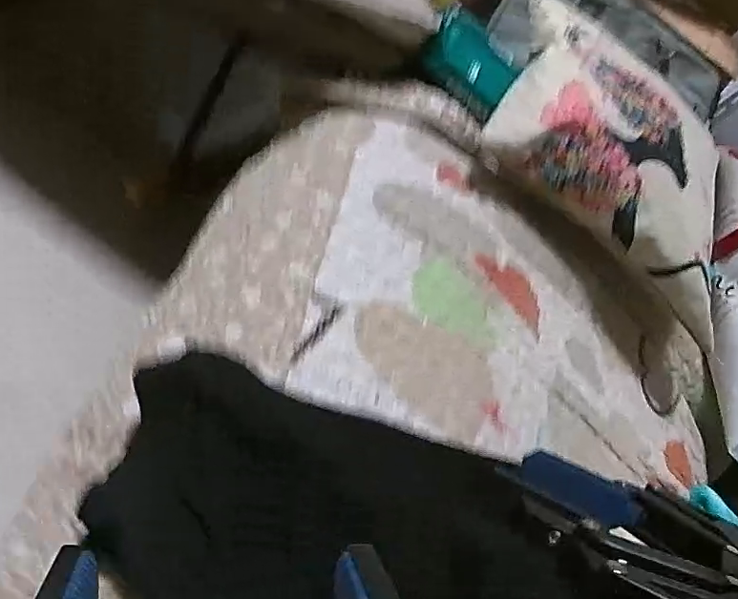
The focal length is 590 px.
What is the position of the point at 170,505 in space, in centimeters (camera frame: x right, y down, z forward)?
(-8.7, 9.2, 24.0)

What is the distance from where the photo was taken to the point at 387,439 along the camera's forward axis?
31.2 centimetres

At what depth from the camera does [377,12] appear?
55.5cm

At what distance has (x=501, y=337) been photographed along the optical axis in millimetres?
496

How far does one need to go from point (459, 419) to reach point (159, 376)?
208mm

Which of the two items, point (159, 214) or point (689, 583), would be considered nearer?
point (689, 583)

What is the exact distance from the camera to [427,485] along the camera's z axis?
30.7 centimetres

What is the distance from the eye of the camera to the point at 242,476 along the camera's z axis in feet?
0.856

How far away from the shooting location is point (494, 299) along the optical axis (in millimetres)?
517

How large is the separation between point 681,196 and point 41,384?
0.756 metres

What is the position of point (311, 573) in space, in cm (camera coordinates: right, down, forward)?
(-2.3, 12.6, 25.0)

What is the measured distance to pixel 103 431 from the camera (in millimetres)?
265

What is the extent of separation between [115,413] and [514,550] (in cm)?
23.1

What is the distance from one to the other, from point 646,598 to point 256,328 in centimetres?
25.6

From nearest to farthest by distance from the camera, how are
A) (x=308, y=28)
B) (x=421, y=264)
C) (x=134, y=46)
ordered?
(x=421, y=264) → (x=308, y=28) → (x=134, y=46)

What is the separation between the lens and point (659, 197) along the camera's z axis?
60.3 cm

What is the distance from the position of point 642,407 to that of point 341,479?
518 mm

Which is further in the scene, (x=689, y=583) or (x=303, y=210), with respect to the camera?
(x=303, y=210)

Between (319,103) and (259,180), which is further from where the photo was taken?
(319,103)

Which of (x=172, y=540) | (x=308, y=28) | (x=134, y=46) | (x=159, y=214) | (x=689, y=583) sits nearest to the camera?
(x=689, y=583)

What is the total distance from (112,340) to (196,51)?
752mm

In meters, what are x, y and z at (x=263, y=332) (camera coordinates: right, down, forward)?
(-0.062, 0.019, 0.342)

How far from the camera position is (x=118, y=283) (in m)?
0.690
